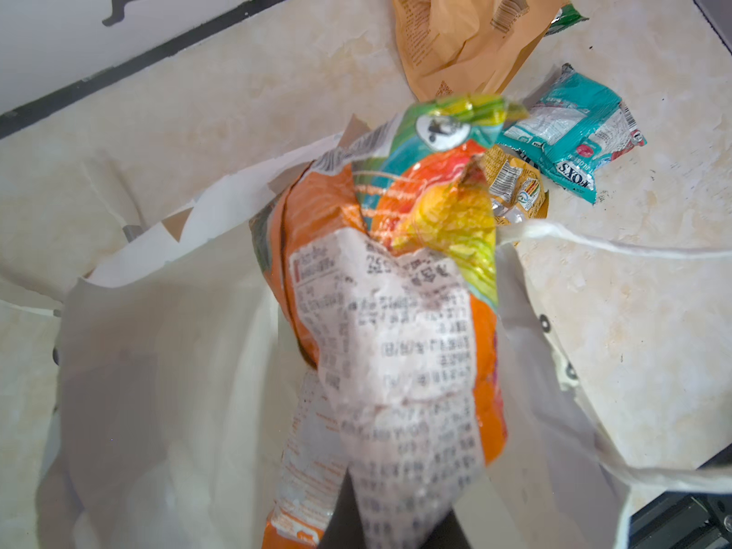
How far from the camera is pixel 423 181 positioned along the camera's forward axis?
0.220 feet

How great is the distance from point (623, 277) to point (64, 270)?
0.65 meters

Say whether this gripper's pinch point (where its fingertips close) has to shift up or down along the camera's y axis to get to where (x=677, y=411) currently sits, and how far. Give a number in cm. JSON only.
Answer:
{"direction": "down", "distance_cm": 9.7}

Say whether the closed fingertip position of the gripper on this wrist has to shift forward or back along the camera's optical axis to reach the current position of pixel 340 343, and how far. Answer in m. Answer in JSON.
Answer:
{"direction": "back", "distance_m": 0.036}

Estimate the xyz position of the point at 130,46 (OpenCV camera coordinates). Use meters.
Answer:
(-0.304, -0.277, 0.410)

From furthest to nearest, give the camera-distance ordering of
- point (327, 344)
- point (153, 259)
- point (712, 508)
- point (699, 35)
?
point (699, 35)
point (712, 508)
point (153, 259)
point (327, 344)

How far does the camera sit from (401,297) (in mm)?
58

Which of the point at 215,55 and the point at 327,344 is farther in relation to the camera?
the point at 215,55

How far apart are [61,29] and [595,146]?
0.61m

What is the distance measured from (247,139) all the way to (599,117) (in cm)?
40.1

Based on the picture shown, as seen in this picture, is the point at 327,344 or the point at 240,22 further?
the point at 240,22

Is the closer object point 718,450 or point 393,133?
point 393,133

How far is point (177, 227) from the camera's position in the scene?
120mm

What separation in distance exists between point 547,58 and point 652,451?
1.495ft

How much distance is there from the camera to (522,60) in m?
0.31

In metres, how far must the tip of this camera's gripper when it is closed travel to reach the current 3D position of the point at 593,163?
0.34

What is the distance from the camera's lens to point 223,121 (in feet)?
1.27

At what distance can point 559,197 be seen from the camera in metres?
0.35

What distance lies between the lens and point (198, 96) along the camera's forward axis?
1.284 ft

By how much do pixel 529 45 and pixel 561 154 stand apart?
0.11 m

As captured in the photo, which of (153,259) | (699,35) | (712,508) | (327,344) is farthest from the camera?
(699,35)

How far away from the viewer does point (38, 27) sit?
0.36 metres

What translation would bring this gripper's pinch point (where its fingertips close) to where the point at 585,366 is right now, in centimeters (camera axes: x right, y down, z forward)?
(24.4, 5.0, 23.9)

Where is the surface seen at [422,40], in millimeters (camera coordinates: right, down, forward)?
(65, -250, 335)

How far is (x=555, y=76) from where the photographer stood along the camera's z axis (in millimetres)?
368

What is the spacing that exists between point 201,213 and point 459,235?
3.74 inches

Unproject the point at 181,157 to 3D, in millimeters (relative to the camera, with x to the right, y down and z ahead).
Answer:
(-222, -134, 385)
